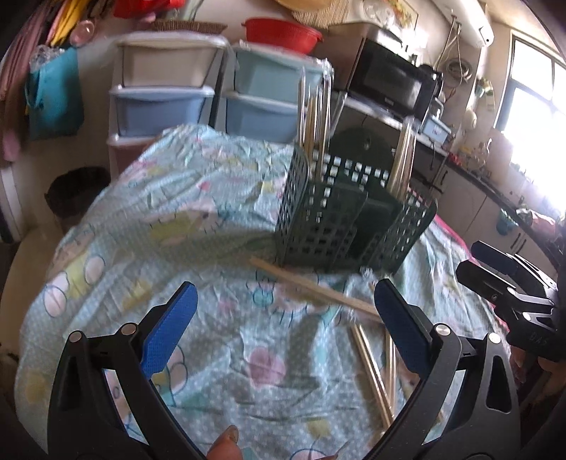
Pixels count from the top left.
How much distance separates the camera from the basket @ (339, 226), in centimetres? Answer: 21.5 centimeters
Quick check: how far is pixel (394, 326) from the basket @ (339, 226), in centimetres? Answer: 14.1 centimeters
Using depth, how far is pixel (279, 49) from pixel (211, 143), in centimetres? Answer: 37.8 centimeters
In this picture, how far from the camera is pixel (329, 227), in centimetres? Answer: 21.5 centimeters
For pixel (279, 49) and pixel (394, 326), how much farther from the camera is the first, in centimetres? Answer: 42.6 centimeters
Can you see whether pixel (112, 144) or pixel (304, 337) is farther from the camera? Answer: pixel (112, 144)
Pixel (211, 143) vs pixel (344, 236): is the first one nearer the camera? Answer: no
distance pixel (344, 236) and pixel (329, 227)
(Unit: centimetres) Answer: 2.3 centimeters
